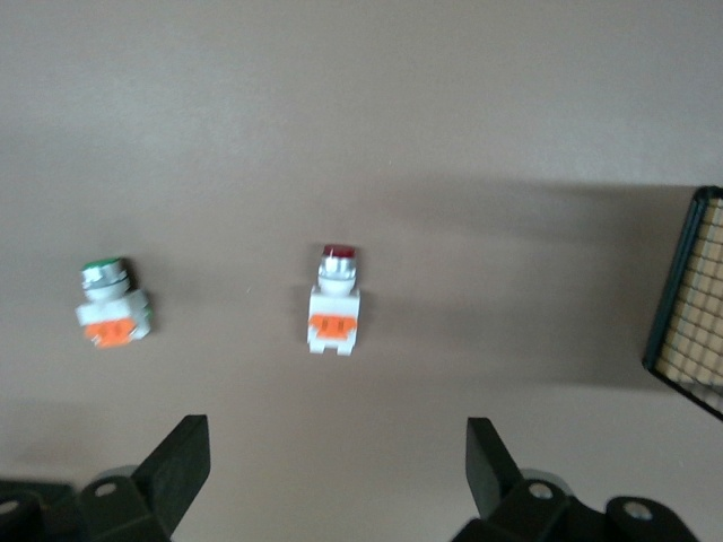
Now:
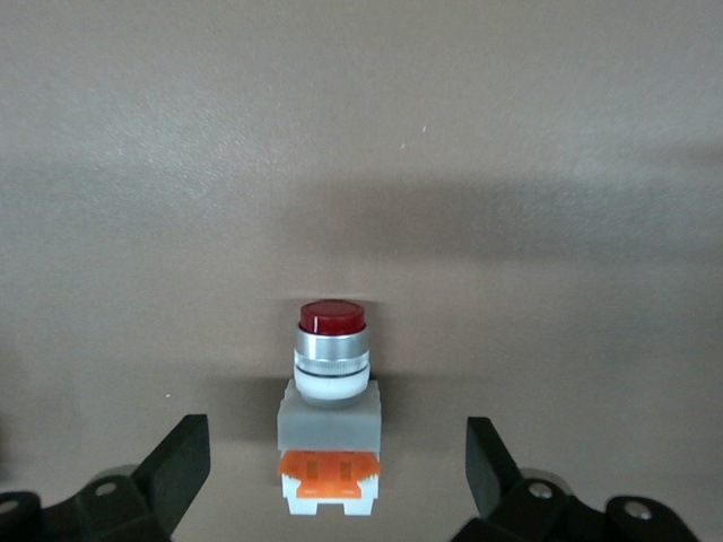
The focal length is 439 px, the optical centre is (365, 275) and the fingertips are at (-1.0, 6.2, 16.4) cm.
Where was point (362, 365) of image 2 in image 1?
[352, 275]
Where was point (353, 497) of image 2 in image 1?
[343, 341]
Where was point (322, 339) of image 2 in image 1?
[333, 261]
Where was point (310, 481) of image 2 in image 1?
[322, 330]
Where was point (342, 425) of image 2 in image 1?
[340, 303]
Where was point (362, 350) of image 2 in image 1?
[352, 268]
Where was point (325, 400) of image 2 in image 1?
[333, 291]
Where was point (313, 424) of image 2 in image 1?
[326, 302]
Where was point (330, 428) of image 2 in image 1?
[334, 304]
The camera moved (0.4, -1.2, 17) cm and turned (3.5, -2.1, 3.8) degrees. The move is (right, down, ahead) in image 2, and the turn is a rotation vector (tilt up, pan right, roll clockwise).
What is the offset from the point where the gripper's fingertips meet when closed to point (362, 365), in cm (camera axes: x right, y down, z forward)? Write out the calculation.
Same point in image 1: (352, 275)
Lens distortion: small
Without the rotation = (352, 275) rotated by (-3.5, 2.1, -3.8) degrees = (369, 302)
Shift in y = 302 - 365 = -63 px
Pixels from centre = 302 - 275 = 27 px
Depth = (focal length × move down - pixels from centre × move ahead) / shift = (439 × (-1.2) - 27 × 17) / (-63) = (-526.8 - 459) / (-63) = -985.8 / (-63) = 15.6 cm
Right of the camera = (x - centre x) × depth / focal length = (362 - 365) × 15.6 / 439 = -0.1 cm
Down from the camera = (y - centre y) × depth / focal length = (365 - 275) × 15.6 / 439 = 3.2 cm
From the fingertips = (right, down, depth) - fingertips = (-0.1, 3.2, 15.6) - (-1.0, 6.2, 16.4) = (0.9, -3.0, -0.8) cm
Between the fingers? no
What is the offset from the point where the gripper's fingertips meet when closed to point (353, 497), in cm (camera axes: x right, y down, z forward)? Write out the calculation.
Same point in image 1: (343, 341)
Lens distortion: small
Without the rotation = (343, 341) rotated by (-3.5, 2.1, -3.8) degrees = (364, 369)
Shift in y = 369 - 497 = -128 px
Pixels from centre = 369 - 275 = 94 px
Depth = (focal length × move down - pixels from centre × move ahead) / shift = (439 × (-1.2) - 94 × 17) / (-128) = (-526.8 - 1598) / (-128) = -2124.8 / (-128) = 16.6 cm
Right of the camera = (x - centre x) × depth / focal length = (353 - 365) × 16.6 / 439 = -0.5 cm
Down from the camera = (y - centre y) × depth / focal length = (497 - 275) × 16.6 / 439 = 8.4 cm
From the fingertips = (right, down, depth) - fingertips = (-0.5, 8.4, 16.6) - (-1.0, 6.2, 16.4) = (0.5, 2.2, 0.2) cm
Between the fingers? no
